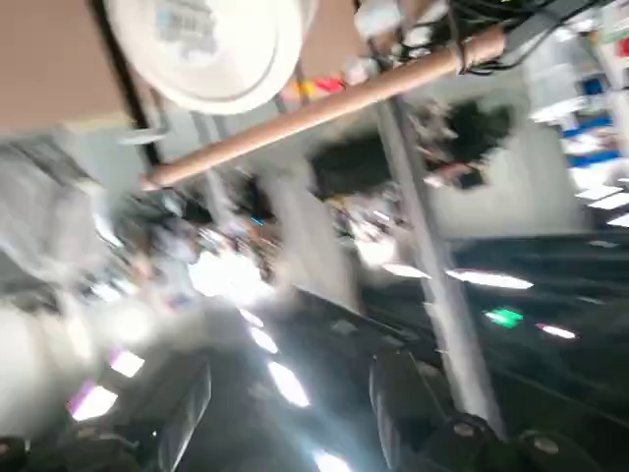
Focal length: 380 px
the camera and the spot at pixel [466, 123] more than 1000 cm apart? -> No
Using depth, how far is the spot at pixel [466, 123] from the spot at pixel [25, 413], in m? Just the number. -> 6.920
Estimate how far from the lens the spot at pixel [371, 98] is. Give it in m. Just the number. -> 0.227
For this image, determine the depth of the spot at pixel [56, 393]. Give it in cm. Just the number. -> 495.5
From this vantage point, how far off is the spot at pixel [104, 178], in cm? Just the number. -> 372.8
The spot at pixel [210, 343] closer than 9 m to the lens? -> Yes
